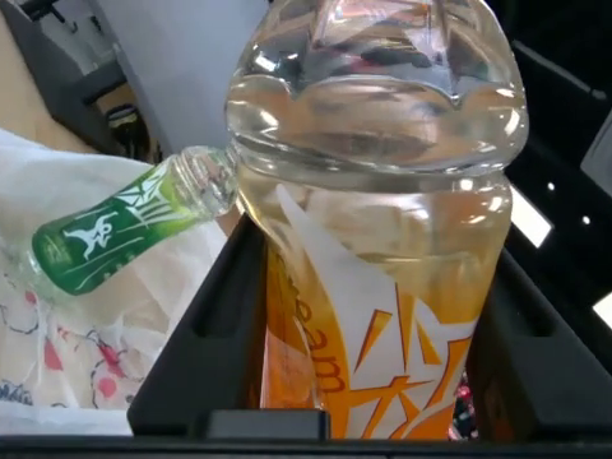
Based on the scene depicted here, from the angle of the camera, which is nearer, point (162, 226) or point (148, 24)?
point (162, 226)

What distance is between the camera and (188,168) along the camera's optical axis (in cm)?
36.9

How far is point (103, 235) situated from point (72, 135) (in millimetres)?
374

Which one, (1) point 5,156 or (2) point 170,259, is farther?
(2) point 170,259

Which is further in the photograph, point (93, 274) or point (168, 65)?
point (168, 65)

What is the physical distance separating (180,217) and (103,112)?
562 millimetres

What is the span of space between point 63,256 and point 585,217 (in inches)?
136.23

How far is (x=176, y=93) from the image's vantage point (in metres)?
0.702

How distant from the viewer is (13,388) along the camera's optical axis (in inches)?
11.12

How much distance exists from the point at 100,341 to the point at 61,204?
132mm

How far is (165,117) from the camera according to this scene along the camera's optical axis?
684 millimetres

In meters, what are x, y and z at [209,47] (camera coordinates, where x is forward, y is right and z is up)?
(0.738, -0.167, 0.318)

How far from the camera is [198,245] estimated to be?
463 millimetres

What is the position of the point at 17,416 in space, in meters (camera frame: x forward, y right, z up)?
(0.256, -0.170, -0.111)

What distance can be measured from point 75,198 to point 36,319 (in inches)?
4.39

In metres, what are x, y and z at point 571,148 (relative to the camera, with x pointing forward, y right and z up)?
(2.883, 1.905, 0.581)

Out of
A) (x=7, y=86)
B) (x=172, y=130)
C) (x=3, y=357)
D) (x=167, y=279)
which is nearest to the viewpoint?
(x=3, y=357)

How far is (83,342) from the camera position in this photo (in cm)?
38.1

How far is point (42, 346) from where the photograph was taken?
0.330 metres

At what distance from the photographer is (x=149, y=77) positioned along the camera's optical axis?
708 millimetres

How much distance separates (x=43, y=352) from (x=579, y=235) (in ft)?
11.696

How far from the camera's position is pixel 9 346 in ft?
0.990

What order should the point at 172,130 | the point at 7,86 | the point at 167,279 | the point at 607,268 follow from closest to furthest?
the point at 167,279
the point at 7,86
the point at 172,130
the point at 607,268
